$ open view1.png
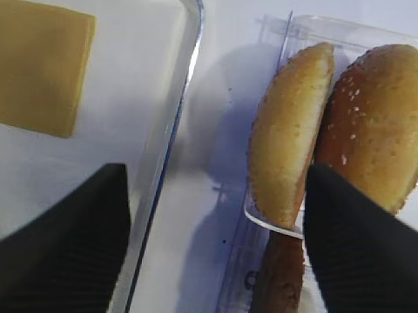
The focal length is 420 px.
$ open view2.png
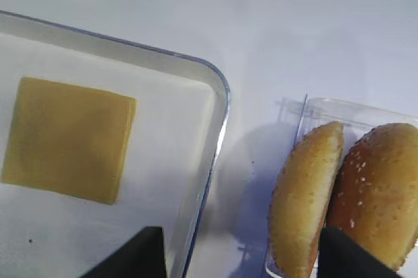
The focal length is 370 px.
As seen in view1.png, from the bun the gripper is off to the left.
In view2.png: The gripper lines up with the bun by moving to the right.
